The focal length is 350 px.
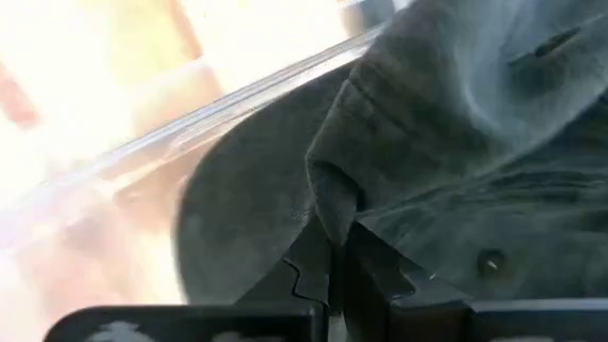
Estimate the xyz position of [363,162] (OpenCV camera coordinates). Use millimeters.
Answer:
(18, -2, 104)

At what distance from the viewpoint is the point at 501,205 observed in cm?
14.7

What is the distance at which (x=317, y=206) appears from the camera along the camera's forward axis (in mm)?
100

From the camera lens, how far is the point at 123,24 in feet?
0.659

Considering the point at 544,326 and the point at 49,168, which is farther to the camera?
the point at 49,168

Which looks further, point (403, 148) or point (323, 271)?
point (403, 148)

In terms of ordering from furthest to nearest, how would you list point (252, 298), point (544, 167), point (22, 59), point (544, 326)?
point (22, 59) > point (544, 167) > point (252, 298) > point (544, 326)

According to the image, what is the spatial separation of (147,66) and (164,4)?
0.039m

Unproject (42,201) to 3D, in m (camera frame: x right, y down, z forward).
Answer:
(-0.143, 0.017, 0.189)

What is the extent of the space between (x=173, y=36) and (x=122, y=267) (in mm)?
143

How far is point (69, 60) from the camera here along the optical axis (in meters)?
0.191

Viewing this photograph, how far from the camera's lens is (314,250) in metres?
0.079

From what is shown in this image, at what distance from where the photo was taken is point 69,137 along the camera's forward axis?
19.3 centimetres

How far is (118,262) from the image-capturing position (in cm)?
20.6

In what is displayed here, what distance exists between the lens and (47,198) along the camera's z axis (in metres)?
0.190

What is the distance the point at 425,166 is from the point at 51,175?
0.640 ft

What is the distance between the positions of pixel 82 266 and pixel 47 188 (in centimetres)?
4.8

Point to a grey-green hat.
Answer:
(478,143)
